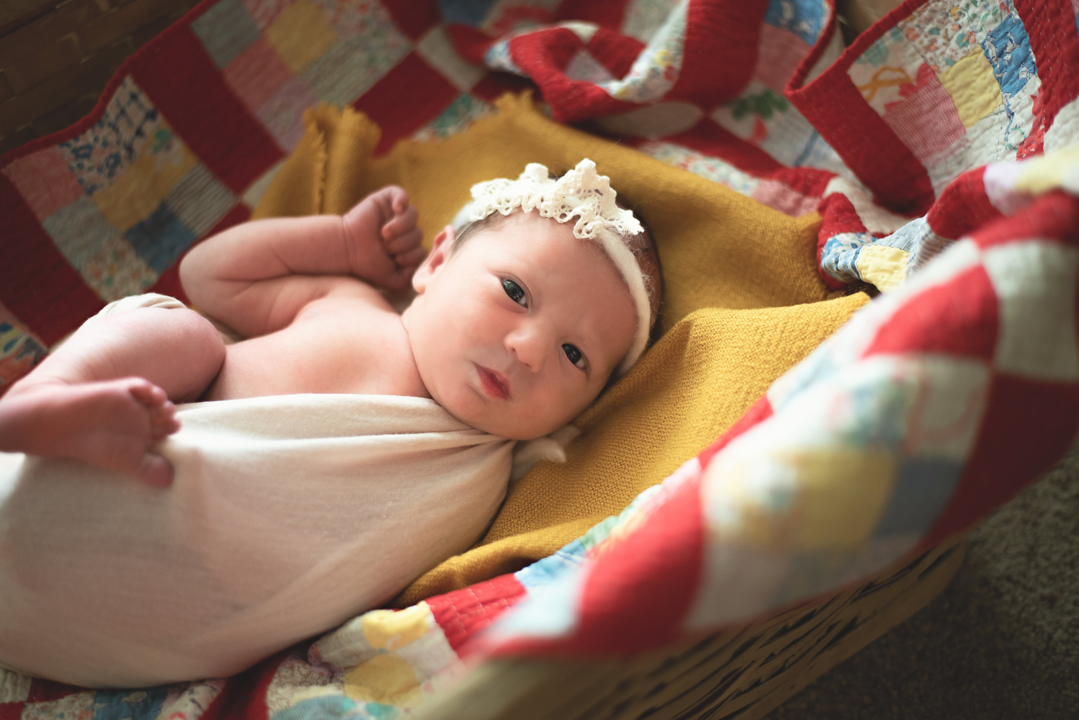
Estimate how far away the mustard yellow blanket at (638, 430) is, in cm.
64.5
